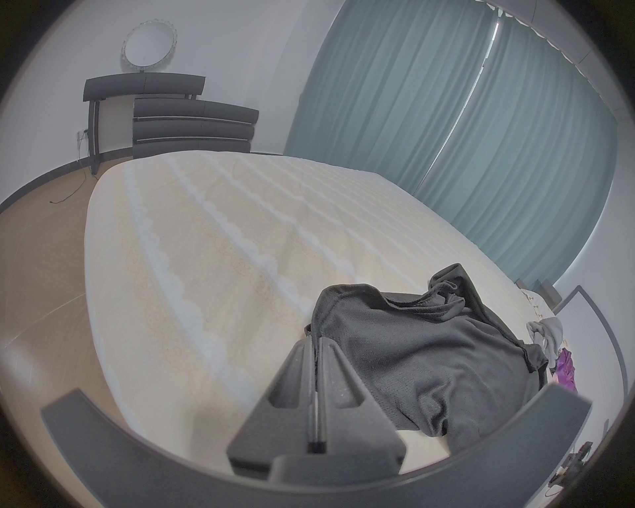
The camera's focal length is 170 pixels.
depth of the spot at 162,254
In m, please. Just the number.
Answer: 0.117
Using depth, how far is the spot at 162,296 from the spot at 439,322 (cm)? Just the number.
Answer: 25.3
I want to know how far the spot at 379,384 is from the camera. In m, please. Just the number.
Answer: 0.099
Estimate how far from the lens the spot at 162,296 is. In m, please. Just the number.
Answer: 0.095
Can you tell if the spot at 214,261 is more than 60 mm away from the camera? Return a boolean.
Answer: True
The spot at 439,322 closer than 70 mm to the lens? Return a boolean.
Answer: False
